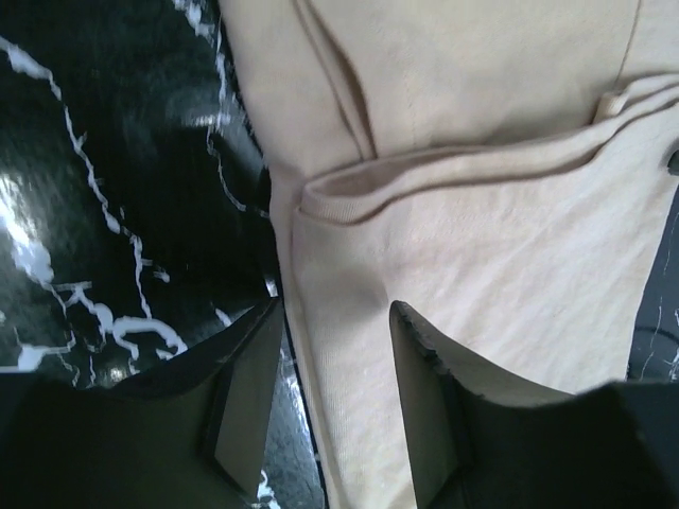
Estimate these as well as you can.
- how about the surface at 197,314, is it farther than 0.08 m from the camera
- Yes
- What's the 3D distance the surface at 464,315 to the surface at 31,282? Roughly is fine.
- Roughly 0.17 m
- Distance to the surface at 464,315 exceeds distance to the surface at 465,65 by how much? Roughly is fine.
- Roughly 0.04 m
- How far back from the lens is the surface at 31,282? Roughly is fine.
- Roughly 0.12 m
